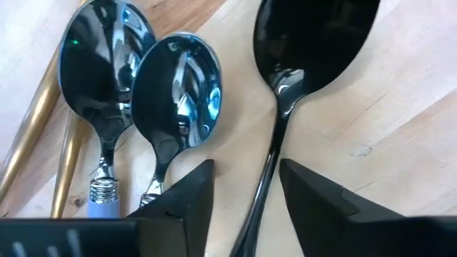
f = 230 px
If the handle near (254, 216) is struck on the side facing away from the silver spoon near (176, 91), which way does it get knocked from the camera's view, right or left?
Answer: left
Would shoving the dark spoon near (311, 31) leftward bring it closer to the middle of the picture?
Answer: yes
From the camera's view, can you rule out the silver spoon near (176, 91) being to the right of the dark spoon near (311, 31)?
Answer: yes
